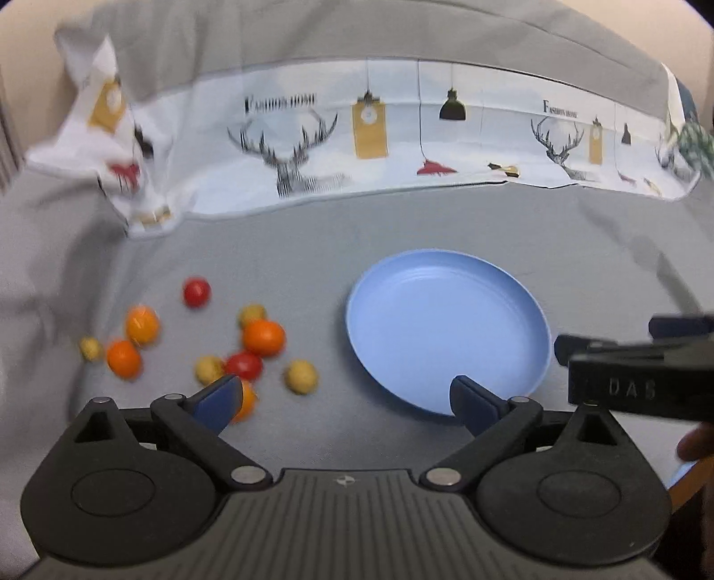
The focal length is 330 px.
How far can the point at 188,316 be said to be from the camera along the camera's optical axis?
0.328 m

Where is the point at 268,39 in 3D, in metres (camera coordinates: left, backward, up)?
(0.134, -0.415, 0.431)

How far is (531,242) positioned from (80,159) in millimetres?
638

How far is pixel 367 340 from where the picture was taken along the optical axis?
1.009ft

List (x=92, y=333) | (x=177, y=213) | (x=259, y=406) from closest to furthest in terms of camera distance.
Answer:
(x=259, y=406) → (x=92, y=333) → (x=177, y=213)

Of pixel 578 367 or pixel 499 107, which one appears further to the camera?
pixel 499 107

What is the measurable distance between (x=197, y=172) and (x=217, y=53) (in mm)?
219

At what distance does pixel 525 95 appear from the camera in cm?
54.2

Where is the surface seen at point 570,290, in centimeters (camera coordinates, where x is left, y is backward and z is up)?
(-28.4, -35.7, 1.0)

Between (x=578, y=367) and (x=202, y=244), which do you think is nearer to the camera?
(x=578, y=367)

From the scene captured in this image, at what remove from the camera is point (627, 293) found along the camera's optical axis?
351 mm

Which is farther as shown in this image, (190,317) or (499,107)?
(499,107)

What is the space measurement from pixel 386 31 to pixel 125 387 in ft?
2.156

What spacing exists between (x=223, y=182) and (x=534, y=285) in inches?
19.83

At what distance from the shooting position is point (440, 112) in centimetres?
55.2

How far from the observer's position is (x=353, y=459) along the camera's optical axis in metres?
0.236

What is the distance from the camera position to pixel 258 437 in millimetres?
245

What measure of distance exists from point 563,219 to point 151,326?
60.4cm

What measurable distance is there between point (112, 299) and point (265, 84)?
0.414m

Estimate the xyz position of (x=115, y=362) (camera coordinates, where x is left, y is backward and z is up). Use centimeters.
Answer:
(22.0, -25.2, -5.9)

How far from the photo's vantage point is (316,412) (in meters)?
0.264

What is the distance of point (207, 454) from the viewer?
65 millimetres

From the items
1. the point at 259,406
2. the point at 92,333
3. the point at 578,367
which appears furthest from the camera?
the point at 92,333
